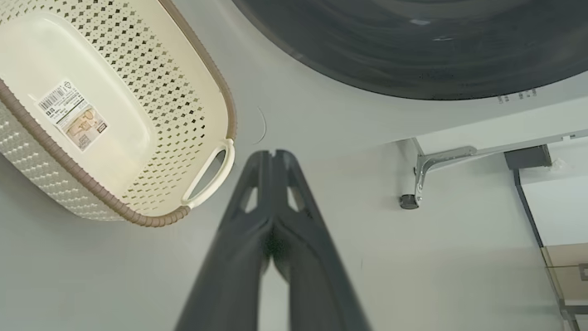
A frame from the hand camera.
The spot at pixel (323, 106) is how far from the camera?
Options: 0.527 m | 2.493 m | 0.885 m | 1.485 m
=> 0.527 m
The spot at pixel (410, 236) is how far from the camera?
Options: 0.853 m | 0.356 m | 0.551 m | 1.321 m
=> 1.321 m
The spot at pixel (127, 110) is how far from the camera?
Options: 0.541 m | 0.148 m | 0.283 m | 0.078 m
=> 0.541 m
